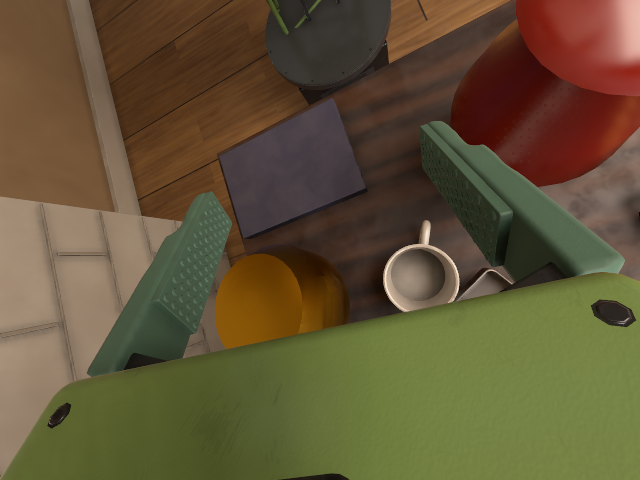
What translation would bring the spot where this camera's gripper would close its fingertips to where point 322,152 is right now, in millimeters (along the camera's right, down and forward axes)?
(6, -119, 337)

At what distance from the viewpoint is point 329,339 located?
0.159ft

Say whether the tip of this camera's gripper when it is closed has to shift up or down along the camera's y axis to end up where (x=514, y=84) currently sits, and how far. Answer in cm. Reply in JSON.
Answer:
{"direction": "up", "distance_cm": 10.2}

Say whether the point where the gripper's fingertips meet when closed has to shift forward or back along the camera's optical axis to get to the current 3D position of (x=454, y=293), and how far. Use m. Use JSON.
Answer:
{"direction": "forward", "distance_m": 0.211}

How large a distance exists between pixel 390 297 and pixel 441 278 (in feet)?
0.37

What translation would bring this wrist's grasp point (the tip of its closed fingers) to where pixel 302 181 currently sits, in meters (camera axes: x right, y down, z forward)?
(-0.028, -0.071, 0.346)

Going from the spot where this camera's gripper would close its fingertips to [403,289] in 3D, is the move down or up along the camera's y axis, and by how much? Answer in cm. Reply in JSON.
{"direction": "down", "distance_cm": 11.0}

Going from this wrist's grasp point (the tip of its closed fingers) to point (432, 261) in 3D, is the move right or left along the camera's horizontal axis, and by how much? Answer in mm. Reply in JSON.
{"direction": "right", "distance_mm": 179}

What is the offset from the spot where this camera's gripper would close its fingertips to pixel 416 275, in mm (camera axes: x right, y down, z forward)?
(156, 87, 305)

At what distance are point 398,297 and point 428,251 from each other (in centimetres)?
8.9

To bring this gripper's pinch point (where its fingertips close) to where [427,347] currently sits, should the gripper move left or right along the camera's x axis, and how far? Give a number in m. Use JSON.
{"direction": "right", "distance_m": 0.018}

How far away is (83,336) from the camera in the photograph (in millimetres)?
732

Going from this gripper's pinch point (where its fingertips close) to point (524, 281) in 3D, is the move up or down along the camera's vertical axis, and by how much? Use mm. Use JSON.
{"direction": "down", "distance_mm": 40}

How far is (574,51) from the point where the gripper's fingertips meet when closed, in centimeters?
17.9

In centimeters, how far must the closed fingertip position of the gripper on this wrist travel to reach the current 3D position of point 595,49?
18.5

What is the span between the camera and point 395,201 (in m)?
0.47

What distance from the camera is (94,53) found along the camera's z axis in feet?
5.63

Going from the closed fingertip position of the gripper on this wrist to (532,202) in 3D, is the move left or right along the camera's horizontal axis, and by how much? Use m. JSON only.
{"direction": "right", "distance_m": 0.057}

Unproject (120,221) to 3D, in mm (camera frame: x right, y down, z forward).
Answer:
(-672, -62, 947)

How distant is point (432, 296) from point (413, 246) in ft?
0.39
